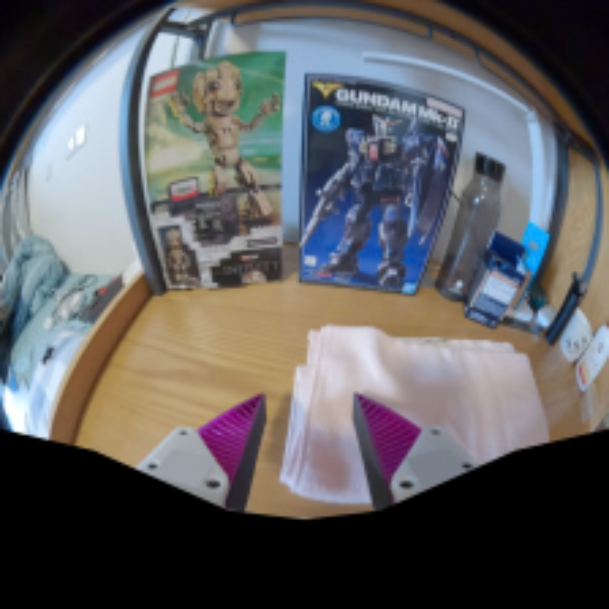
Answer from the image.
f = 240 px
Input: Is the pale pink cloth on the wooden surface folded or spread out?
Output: Folded
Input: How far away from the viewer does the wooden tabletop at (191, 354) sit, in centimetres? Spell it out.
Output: twenty-six centimetres
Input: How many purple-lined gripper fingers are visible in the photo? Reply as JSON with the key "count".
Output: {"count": 2}
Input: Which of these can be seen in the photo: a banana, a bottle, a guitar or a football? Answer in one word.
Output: Bottle
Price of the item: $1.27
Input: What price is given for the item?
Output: The item is priced at $1.27.
